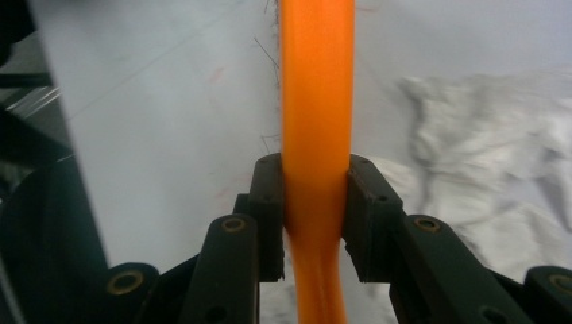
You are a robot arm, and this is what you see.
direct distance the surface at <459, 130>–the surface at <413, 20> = 0.07 metres
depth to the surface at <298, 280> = 0.10 metres
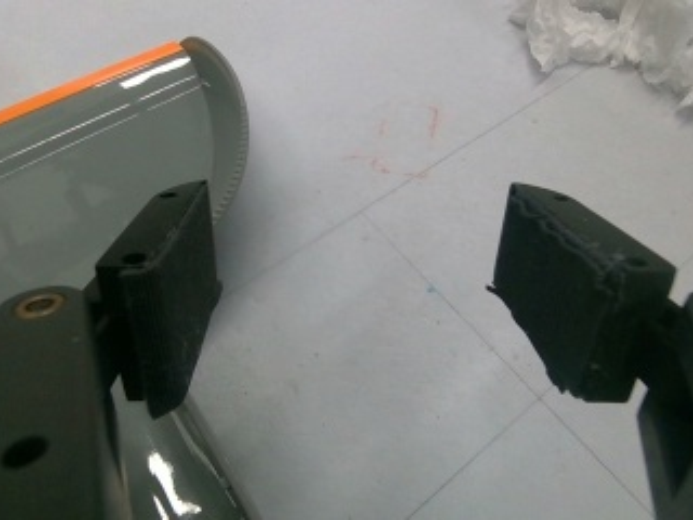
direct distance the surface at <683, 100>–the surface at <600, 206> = 0.08 metres
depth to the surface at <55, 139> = 0.20 metres
